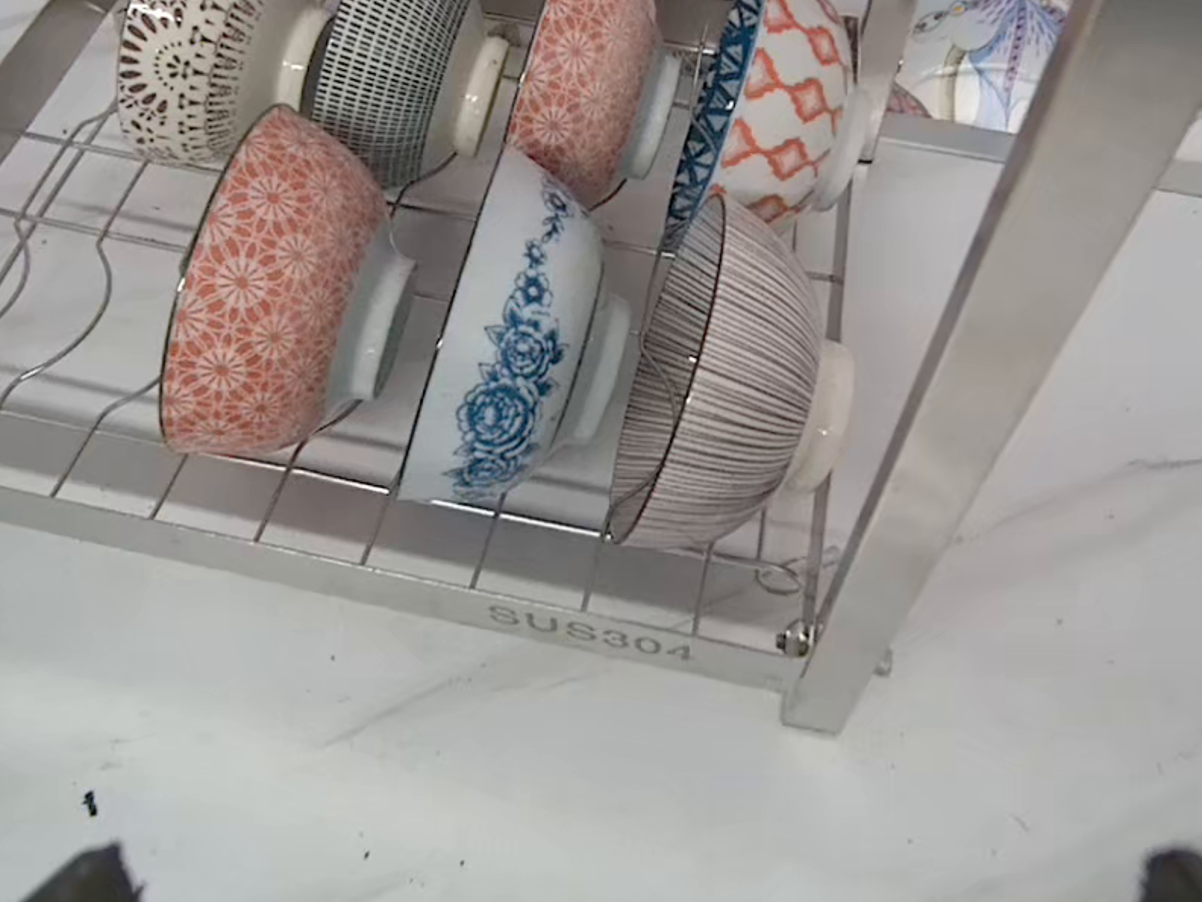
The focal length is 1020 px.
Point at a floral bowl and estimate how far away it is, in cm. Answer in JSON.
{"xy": [538, 332], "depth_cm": 29.9}
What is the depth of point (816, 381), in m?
0.308
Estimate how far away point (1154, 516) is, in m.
0.400
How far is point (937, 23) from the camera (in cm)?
52.8
